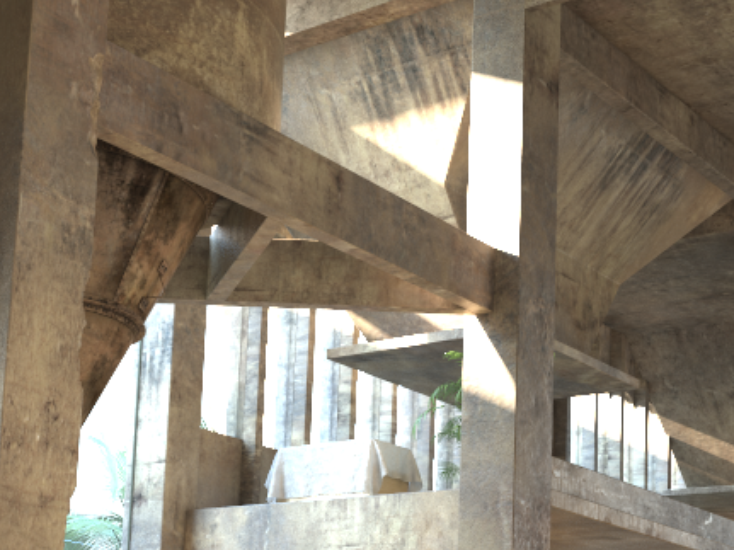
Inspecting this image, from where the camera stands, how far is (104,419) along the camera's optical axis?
6292cm

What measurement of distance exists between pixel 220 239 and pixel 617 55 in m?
5.78

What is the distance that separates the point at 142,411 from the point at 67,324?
8.61 meters

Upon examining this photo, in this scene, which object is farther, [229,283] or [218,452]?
[218,452]

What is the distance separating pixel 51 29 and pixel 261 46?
11.9ft

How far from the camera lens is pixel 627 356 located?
2761 centimetres

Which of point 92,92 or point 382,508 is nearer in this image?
point 92,92

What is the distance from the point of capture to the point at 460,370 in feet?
62.9

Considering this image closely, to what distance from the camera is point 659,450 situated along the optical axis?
28.1 meters

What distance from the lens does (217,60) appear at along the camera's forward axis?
12.2 meters

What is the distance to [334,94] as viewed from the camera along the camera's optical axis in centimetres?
1803

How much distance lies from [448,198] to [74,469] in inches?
375

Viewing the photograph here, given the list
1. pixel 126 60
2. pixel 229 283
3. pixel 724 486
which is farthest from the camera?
pixel 724 486

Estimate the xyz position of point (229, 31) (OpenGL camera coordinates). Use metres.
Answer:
(-1.12, 1.92, -12.37)

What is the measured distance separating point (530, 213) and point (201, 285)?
3329 millimetres

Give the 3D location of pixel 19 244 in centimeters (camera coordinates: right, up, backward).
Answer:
(-205, 19, -883)

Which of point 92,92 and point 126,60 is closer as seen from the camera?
point 92,92

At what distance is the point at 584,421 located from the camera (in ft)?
84.9

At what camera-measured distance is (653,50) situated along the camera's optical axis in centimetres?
1794

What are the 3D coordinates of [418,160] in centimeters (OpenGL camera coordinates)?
(57, 128, -1780)

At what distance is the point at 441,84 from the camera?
17311mm

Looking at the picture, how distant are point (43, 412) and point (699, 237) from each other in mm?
15103

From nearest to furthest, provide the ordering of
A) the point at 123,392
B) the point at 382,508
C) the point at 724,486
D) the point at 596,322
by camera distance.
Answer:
the point at 382,508, the point at 596,322, the point at 724,486, the point at 123,392
